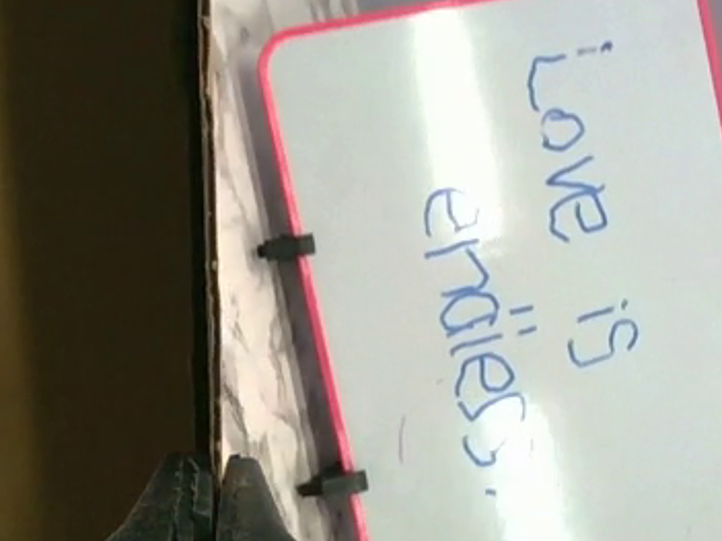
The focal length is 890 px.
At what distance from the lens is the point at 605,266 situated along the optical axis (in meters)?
0.602

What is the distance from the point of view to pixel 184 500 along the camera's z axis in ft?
0.364

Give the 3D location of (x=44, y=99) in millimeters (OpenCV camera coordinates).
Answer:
(-64, -34, 176)

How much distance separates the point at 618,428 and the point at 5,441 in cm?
48.5

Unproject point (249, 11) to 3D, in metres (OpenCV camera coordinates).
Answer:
(-0.076, -0.171, 0.606)

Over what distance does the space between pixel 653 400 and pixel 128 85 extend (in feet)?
1.654

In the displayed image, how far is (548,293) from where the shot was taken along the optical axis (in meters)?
0.593

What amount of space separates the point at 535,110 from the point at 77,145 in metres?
0.460

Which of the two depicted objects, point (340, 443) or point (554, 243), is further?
point (554, 243)

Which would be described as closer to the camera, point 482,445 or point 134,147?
point 134,147

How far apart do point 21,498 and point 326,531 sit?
0.400m

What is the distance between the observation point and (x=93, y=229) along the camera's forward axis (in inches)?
6.97

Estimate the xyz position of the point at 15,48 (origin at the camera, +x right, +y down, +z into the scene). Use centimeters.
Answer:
(-6.9, -4.4, 17.5)

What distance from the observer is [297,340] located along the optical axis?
58.4 cm

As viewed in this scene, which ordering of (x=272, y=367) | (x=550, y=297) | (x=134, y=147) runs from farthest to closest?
(x=550, y=297)
(x=272, y=367)
(x=134, y=147)

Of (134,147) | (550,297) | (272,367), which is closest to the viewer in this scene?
(134,147)

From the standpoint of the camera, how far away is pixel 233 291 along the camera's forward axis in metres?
0.533

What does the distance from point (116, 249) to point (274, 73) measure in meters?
0.403

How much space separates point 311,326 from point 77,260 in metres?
0.425

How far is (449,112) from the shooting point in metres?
0.586

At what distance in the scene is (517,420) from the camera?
0.584 m

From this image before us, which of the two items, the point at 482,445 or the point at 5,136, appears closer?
the point at 5,136

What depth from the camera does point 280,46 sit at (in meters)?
0.564
